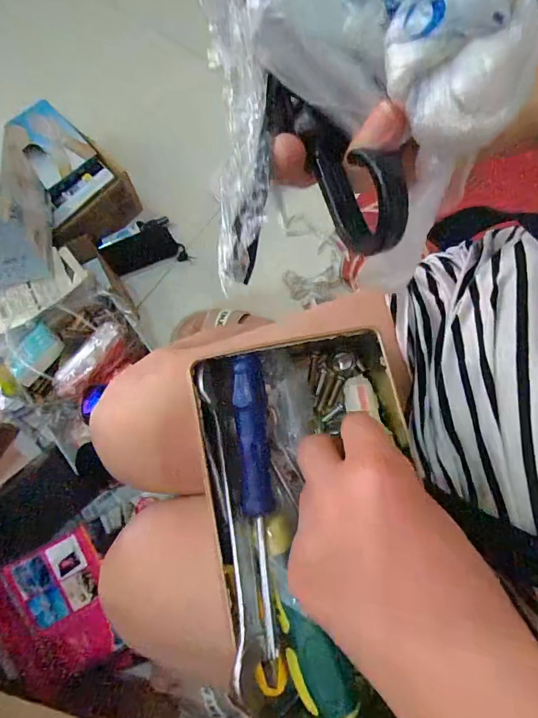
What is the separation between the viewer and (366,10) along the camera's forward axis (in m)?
0.152

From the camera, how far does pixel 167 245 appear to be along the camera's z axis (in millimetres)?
789

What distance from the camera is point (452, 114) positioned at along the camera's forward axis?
0.475ft

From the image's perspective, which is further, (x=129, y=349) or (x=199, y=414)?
(x=129, y=349)

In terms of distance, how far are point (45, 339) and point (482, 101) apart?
565mm

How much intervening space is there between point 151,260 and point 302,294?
29.8 centimetres

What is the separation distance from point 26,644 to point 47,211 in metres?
0.646

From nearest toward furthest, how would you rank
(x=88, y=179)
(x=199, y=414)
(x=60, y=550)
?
(x=199, y=414)
(x=60, y=550)
(x=88, y=179)

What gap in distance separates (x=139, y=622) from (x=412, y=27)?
13.80 inches

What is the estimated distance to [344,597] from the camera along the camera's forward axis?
16.4 cm

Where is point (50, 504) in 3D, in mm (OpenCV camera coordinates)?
(-347, 232, 653)

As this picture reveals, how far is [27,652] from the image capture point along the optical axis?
520 mm

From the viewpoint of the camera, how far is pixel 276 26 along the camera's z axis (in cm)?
16.3

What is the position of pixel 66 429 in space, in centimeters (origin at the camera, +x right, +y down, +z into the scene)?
(-27.8, 9.7, 56.3)

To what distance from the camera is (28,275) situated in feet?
2.010

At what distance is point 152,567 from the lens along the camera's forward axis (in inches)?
11.59

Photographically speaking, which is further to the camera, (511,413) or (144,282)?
(144,282)

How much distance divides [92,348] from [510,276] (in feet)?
1.594

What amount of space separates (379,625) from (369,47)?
0.721 ft

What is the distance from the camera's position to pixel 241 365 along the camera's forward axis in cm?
23.9

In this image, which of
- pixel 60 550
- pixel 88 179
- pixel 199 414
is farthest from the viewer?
pixel 88 179

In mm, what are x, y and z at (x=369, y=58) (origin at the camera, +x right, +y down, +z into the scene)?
(39, -117, 160)
